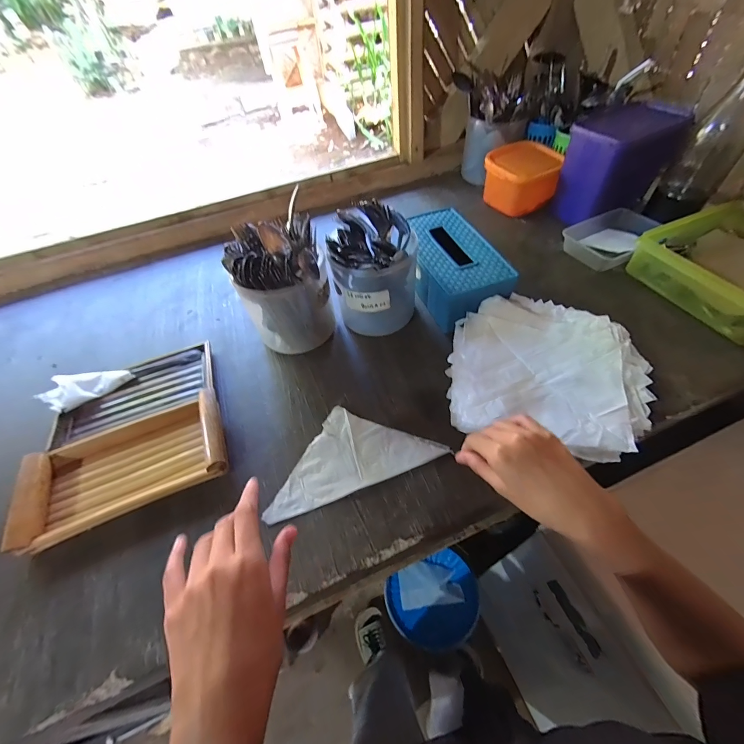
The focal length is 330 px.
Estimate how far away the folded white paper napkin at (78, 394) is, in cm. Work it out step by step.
Edge pixels: (47, 405), (127, 370)
True span ≈ 13.7 cm
Span in pixels = √((127 − 47)² + (405 − 370)²) = 87 px
Depth = focal length × true span / span in pixels = 330 × 13.7 / 87 = 52.0 cm
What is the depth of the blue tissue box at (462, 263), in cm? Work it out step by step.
Edge pixels: (416, 215), (476, 310)
True span ≈ 20.0 cm
Span in pixels = √((476 − 416)² + (310 − 215)²) = 112 px
Depth = focal length × true span / span in pixels = 330 × 20.0 / 112 = 58.9 cm
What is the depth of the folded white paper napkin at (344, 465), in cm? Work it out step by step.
Edge pixels: (264, 522), (449, 447)
True span ≈ 26.8 cm
Span in pixels = √((449 − 264)² + (522 − 447)²) = 200 px
Depth = focal length × true span / span in pixels = 330 × 26.8 / 200 = 44.2 cm
